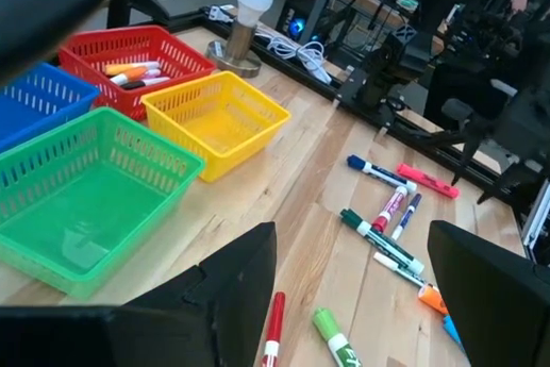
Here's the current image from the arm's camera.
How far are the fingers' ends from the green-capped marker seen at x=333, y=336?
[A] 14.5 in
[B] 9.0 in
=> B
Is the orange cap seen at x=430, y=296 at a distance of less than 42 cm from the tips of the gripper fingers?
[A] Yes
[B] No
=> A
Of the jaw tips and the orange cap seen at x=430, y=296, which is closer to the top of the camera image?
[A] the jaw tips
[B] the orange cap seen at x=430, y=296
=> A
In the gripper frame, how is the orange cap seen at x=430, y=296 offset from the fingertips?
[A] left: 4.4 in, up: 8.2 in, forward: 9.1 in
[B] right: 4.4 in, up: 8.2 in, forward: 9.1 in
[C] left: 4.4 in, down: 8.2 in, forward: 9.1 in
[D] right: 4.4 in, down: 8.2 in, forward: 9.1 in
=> D
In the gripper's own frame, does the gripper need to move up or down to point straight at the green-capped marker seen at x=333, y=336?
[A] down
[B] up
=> A
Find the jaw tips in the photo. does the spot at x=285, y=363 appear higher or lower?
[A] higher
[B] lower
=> B
